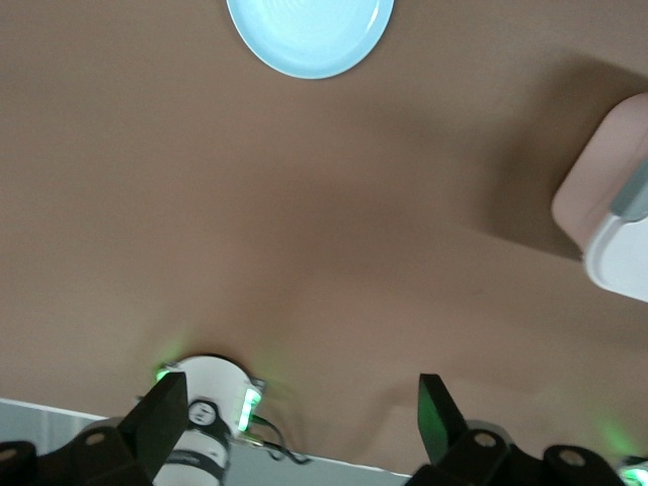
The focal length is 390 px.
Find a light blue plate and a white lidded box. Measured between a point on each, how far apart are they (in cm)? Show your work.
Light blue plate: at (309, 30), depth ≈ 45.2 cm
White lidded box: at (606, 223), depth ≈ 42.6 cm
Difference in the image plane ≈ 39.7 cm
Depth difference = 45.2 - 42.6 = 2.6 cm
Total distance = sqrt(difference in the image plane^2 + depth difference^2) = sqrt(39.7^2 + 2.6^2) = 39.8 cm
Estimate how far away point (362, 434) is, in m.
0.832
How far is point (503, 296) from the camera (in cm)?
65.5
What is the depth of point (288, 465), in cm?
87.9
